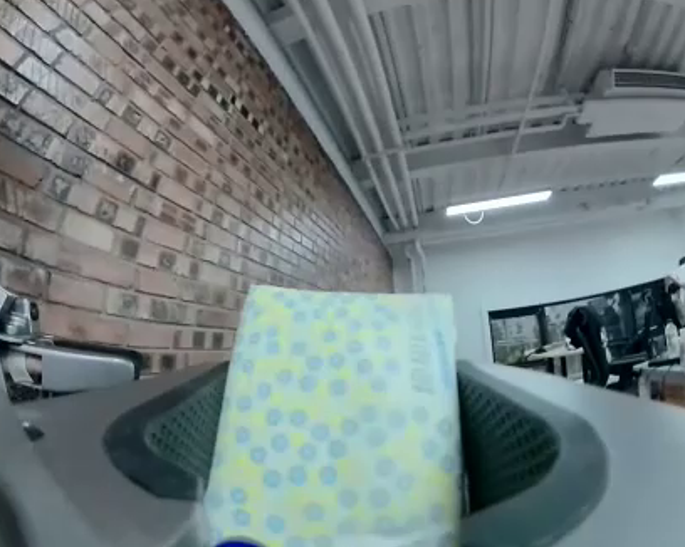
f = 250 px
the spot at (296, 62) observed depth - 1.40 m
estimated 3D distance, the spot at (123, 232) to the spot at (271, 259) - 0.58 m
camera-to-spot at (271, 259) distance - 1.00 m
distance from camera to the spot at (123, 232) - 0.45 m
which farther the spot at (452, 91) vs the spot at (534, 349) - the spot at (534, 349)
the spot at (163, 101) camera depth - 0.51 m
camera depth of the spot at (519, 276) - 3.18 m
